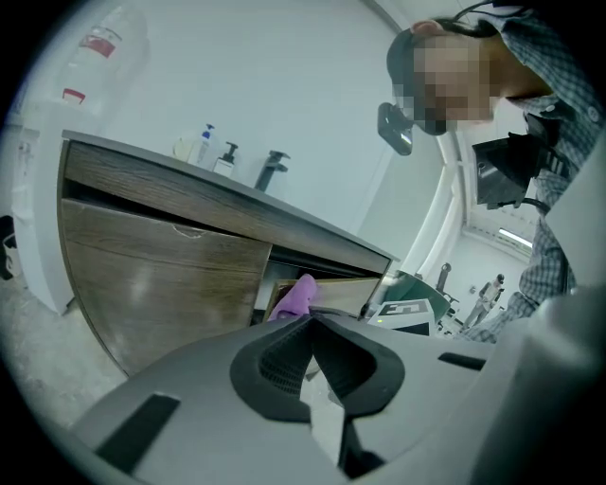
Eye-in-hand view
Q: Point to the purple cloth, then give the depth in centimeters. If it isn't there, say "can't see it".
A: x=295, y=297, 20.0 cm
